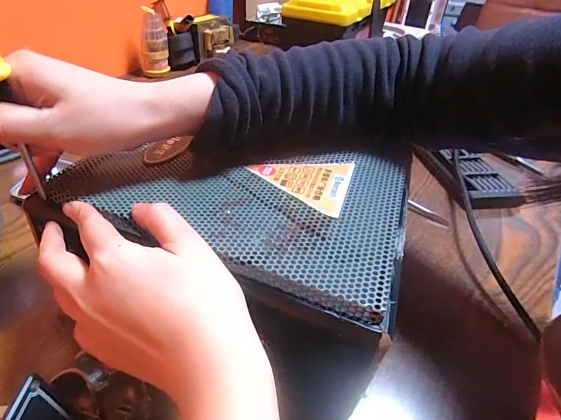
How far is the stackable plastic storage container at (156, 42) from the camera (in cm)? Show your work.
Edges: (151, 8), (155, 78)
Real size ≈ 13.3 cm
Size in pixels = √((155 − 151)² + (78 − 8)²) = 70 px
Focal length ≈ 370 px
Depth = focal length × real size ÷ size in pixels = 370 × 13.3 ÷ 70 = 70.3 cm
